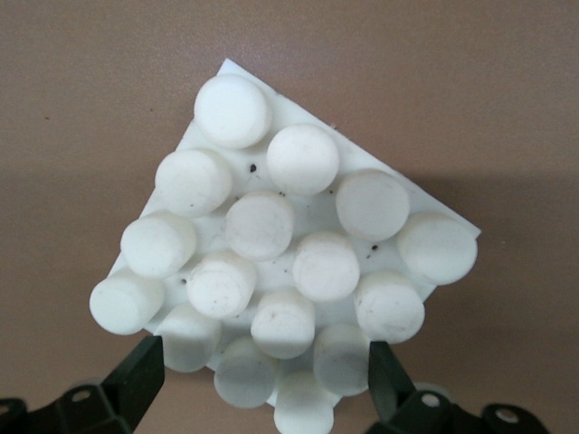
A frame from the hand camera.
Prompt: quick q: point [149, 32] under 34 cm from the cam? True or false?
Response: True

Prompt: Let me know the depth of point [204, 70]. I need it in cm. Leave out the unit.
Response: 14.4

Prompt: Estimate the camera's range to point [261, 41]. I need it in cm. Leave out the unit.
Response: 14.0

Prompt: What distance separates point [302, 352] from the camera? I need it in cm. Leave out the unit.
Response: 14.3

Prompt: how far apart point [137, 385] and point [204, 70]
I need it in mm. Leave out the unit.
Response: 124

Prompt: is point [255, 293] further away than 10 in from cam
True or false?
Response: False

